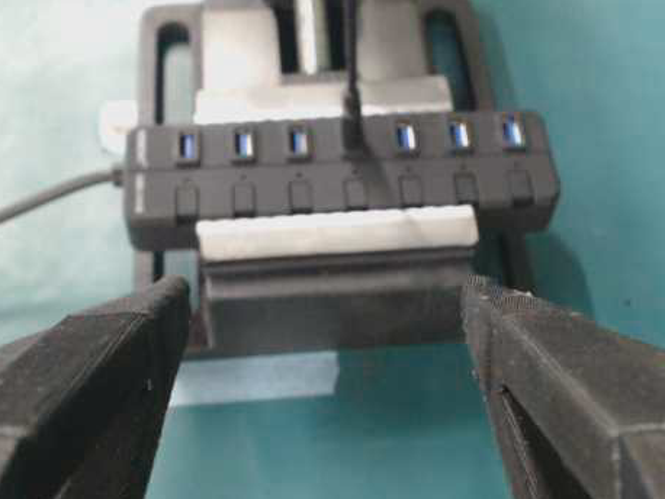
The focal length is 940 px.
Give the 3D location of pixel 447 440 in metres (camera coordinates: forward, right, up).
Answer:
(0.357, 0.044, -0.073)

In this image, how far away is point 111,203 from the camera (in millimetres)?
413

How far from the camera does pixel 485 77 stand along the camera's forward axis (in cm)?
44.3

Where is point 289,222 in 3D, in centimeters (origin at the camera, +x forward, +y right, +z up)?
(34.2, -1.5, 1.0)

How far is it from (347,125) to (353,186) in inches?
0.88

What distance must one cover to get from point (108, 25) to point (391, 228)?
0.210 m

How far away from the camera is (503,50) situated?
1.526ft

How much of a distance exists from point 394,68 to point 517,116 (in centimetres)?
7.0

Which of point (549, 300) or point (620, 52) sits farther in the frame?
point (620, 52)

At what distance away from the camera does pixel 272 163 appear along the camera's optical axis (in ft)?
1.167

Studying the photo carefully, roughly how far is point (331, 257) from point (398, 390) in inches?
2.59

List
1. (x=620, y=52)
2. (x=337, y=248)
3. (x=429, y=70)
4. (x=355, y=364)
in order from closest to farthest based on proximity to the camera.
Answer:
1. (x=337, y=248)
2. (x=355, y=364)
3. (x=429, y=70)
4. (x=620, y=52)

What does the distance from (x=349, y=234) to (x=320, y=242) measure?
0.036ft

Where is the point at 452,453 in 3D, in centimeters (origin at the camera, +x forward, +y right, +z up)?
(35.4, 4.5, -7.7)

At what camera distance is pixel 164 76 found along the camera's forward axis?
1.487 ft

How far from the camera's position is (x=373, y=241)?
0.339 m

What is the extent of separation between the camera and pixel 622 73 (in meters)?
0.459

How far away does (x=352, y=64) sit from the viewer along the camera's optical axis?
32.6 cm

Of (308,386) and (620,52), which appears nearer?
(308,386)

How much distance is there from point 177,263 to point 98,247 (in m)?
0.036

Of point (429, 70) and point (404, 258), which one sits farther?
point (429, 70)

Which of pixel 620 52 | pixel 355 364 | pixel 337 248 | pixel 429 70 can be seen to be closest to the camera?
pixel 337 248

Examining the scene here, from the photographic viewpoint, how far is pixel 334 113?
14.60 inches
